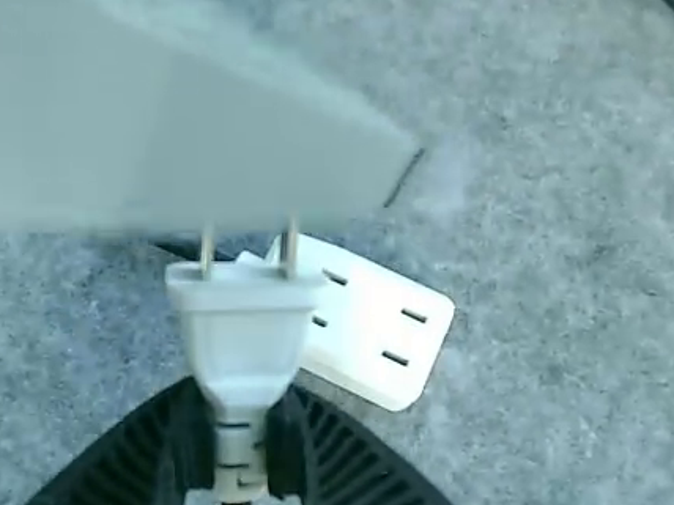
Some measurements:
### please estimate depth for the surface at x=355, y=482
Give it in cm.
10.0cm

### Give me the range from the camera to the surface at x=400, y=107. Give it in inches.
9.4in

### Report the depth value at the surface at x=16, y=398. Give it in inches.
7.4in

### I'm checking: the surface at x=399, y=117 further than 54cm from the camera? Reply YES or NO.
NO

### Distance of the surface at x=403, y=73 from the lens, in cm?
24.2cm

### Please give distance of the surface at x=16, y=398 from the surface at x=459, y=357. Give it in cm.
12.5cm

